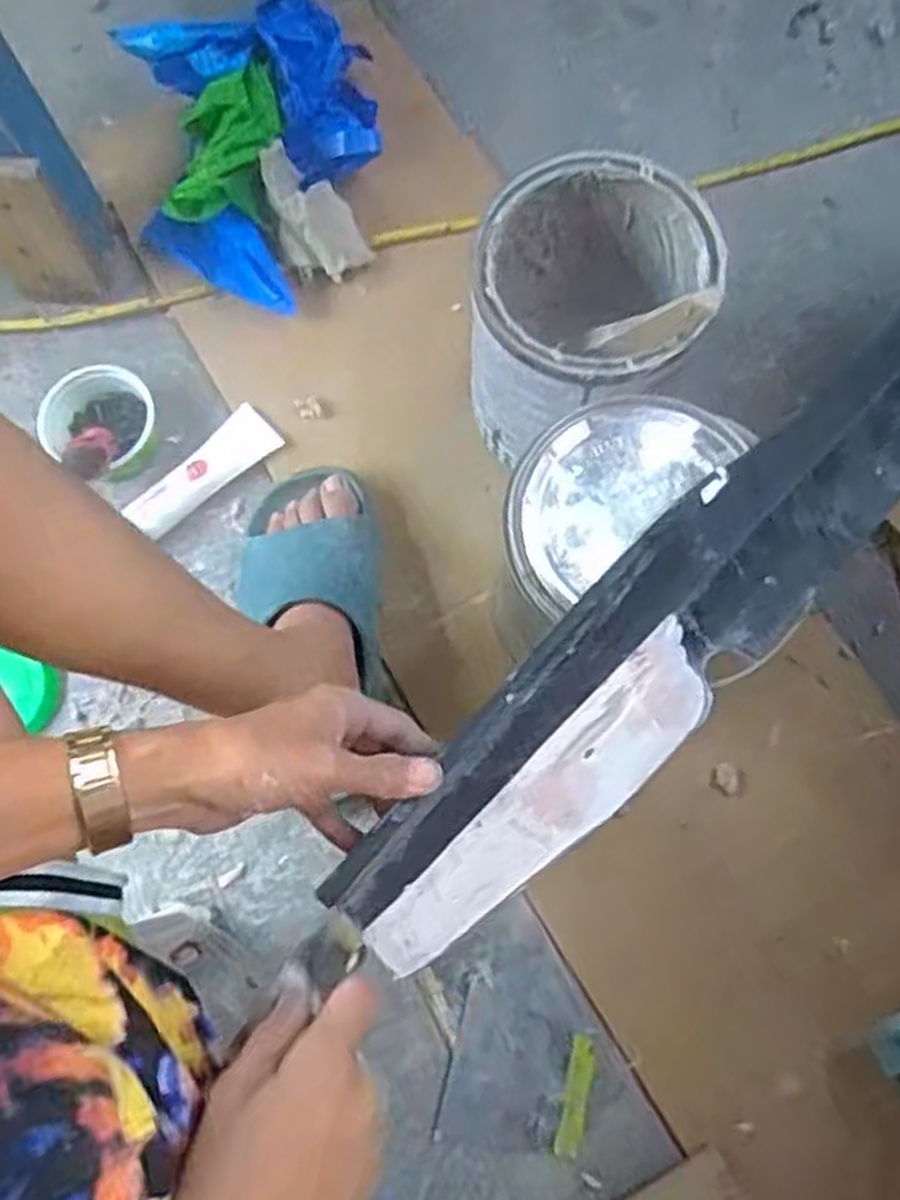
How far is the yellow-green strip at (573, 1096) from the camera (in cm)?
65.9
